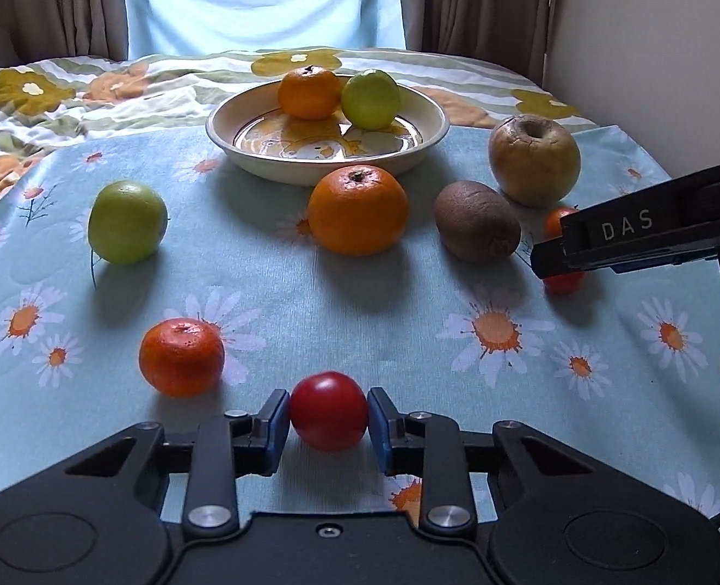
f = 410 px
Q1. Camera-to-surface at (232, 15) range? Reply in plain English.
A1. The distance between the lens and the surface at (232, 15) is 127.0 cm.

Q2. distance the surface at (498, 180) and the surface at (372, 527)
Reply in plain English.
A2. distance from the surface at (498, 180) to the surface at (372, 527) is roughly 27.4 cm

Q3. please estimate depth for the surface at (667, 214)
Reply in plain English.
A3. The picture puts the surface at (667, 214) at a depth of 9.4 cm.

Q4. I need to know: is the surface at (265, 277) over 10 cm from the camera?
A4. Yes

